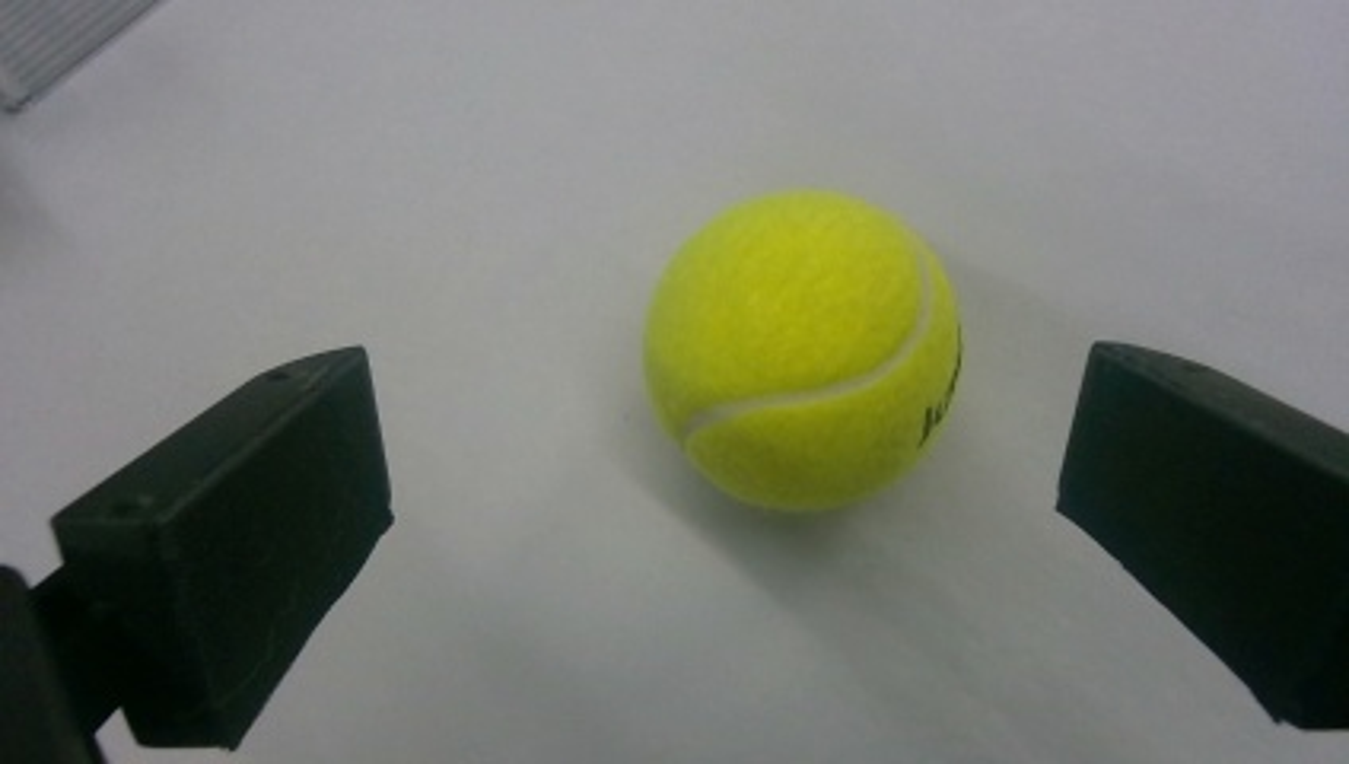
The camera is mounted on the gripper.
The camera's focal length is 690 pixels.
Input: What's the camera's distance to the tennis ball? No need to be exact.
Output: 117 mm.
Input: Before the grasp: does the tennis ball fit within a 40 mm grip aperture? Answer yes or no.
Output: No.
